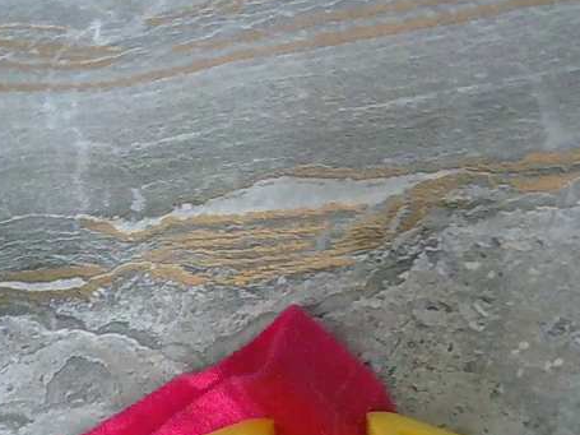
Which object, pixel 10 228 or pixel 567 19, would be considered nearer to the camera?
pixel 567 19

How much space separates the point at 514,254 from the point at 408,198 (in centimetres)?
2.2

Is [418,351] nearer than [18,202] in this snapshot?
Yes

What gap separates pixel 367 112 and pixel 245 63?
0.028 m

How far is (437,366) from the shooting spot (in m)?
0.090

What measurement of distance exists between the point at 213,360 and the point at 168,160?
0.043 meters

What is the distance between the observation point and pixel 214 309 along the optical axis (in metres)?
0.102

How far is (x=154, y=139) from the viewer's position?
0.356ft

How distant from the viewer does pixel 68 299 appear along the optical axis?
0.111 meters

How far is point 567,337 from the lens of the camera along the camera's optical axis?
0.279ft

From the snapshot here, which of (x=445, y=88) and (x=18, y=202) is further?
(x=18, y=202)

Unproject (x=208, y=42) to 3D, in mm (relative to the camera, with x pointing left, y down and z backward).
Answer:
(17, -36, -107)

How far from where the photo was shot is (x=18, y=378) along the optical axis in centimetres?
11.3

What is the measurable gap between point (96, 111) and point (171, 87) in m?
0.018

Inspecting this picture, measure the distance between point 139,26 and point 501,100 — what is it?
7.7 cm

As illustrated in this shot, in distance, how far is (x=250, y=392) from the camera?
94 mm

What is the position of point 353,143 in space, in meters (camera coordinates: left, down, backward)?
(-0.013, -0.014, -0.098)

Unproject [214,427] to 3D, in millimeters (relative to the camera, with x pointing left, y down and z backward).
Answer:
(15, 42, -96)

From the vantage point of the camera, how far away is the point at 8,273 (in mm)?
115

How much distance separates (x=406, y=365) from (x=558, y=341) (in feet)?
0.091

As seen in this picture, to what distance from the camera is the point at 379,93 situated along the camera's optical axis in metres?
0.097
